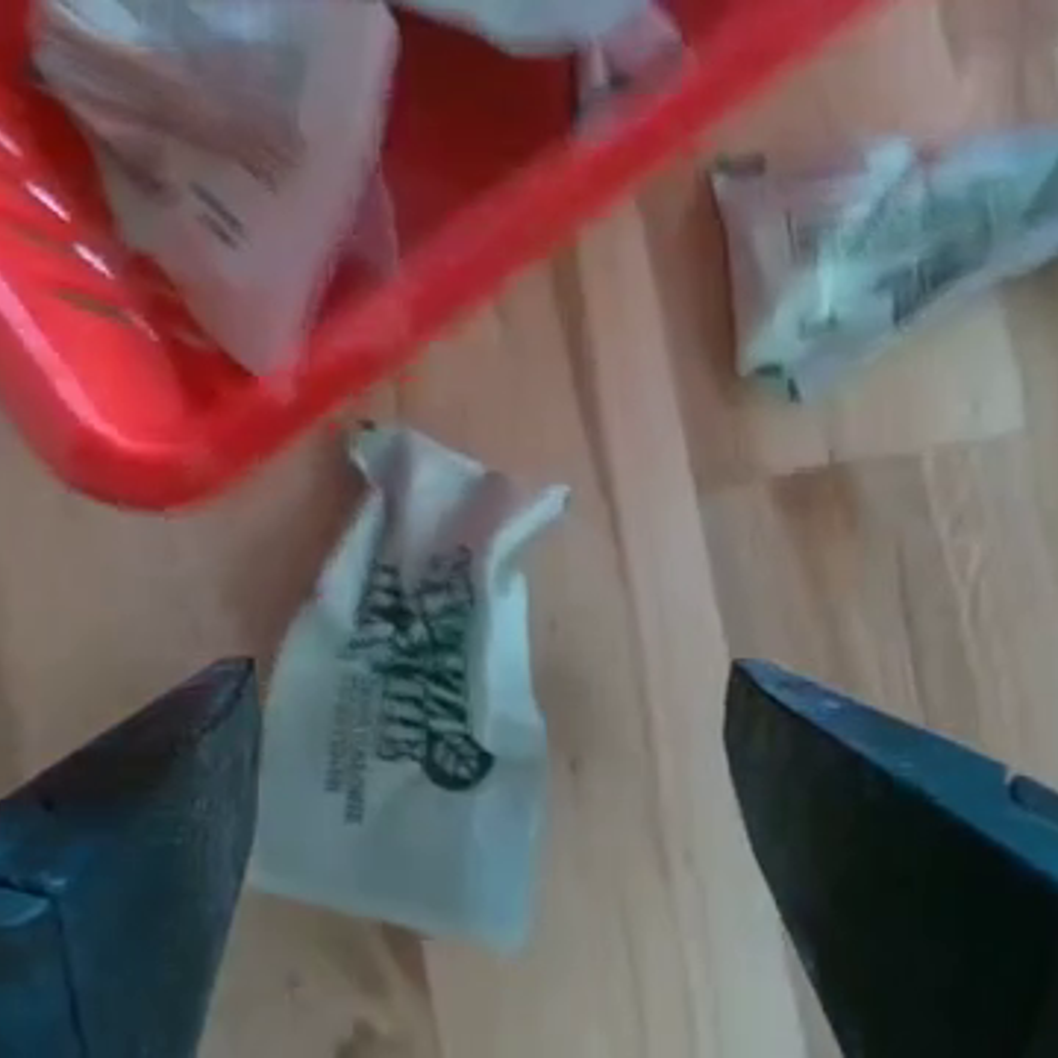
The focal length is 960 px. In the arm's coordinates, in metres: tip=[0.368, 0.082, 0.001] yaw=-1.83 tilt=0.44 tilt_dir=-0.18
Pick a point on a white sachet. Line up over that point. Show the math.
White sachet: at (404, 730)
Spot straight below the gripper: (504, 691)
Gap right in the image ~ -0.012 m
Gap up in the image ~ -0.005 m
Image right, in the arm's axes = (cos(yaw), sin(yaw)) = (cos(-1.83), sin(-1.83)) = (-0.256, -0.967)
Image up, in the arm's axes = (-sin(yaw), cos(yaw)) = (0.967, -0.256)
Move = gap right * image right + gap up * image up = -0.012 * (-0.256, -0.967) + (-0.005) * (0.967, -0.256) = (-0.002, 0.013) m
Target = tip + move = (0.368, 0.082) + (-0.002, 0.013) = (0.366, 0.095) m
Length of the move = sqrt((-0.002)**2 + 0.013**2) = 0.013 m
Lined up before the move (within 0.02 m)? 0.013 < 0.02, so yes
